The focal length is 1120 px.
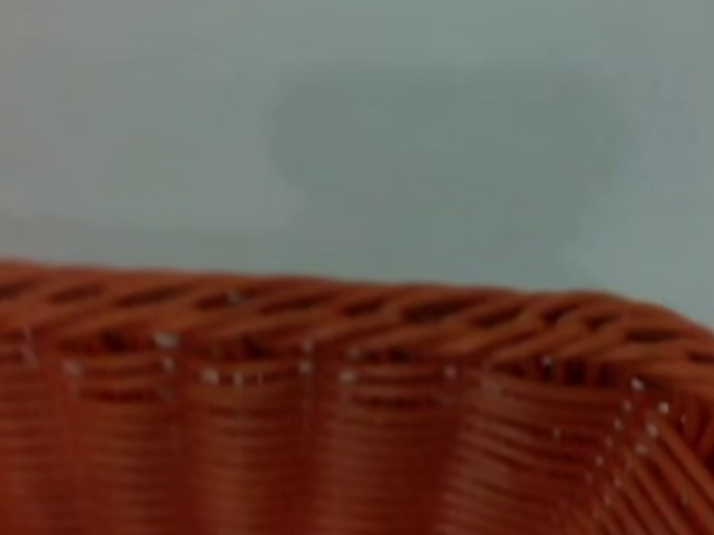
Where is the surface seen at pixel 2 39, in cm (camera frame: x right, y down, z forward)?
(-9.7, -6.3, 32.1)

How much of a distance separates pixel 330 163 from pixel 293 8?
5.5 centimetres

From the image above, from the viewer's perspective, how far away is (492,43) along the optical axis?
1.074 feet

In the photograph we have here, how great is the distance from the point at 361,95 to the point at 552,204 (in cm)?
6.2

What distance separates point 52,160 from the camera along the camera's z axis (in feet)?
0.99

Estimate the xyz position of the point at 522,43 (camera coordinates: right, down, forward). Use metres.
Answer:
(0.049, -0.066, 0.328)

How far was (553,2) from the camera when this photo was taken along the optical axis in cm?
33.6

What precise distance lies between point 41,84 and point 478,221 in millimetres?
125

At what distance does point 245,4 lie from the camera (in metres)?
0.33

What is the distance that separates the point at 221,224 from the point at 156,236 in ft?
0.05

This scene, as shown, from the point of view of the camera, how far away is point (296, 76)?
1.047 feet

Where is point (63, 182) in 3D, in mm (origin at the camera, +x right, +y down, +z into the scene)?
(-76, -22, 300)

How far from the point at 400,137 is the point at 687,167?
8.1 cm

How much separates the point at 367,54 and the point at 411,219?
5.6 cm

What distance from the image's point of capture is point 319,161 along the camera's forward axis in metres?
0.31

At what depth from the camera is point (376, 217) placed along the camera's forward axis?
29.8 centimetres

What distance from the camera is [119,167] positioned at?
0.993ft

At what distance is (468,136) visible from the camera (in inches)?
12.28
